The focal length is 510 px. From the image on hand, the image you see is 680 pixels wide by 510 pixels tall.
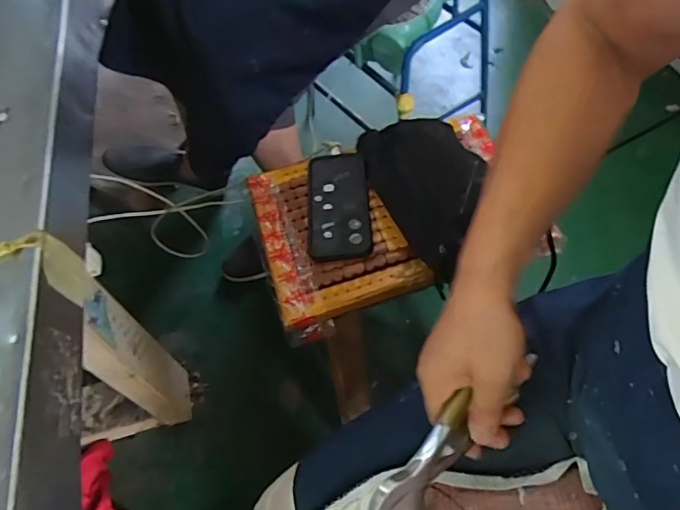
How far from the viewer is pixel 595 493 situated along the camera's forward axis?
1.165 feet

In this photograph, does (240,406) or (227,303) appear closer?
(240,406)

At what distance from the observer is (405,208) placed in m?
0.72

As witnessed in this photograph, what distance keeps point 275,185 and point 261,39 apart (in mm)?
273

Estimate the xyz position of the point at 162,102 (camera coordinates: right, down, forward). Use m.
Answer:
(-0.486, -0.419, 1.429)

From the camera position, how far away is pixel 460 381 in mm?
363

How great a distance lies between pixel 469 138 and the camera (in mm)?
729

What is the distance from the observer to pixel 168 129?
1385 mm

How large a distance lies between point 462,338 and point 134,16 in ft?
2.50

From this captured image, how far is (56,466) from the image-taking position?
0.31 m

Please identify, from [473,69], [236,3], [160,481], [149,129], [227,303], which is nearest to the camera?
[236,3]

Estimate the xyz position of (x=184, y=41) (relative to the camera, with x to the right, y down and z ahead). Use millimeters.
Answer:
(-249, -343, 830)

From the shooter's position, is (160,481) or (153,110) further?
(153,110)

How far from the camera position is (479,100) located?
1.32 metres

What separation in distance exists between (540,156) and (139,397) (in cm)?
73.8

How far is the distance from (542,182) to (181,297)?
968mm

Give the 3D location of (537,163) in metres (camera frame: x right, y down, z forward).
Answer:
(0.141, -0.066, 0.354)

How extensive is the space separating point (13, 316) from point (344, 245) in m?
0.36

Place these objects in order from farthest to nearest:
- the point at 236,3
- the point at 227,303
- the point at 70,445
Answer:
the point at 227,303 > the point at 236,3 > the point at 70,445

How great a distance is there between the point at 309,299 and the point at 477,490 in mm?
295

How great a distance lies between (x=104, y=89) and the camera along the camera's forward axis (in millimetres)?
1429

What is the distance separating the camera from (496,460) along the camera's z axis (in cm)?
39.9
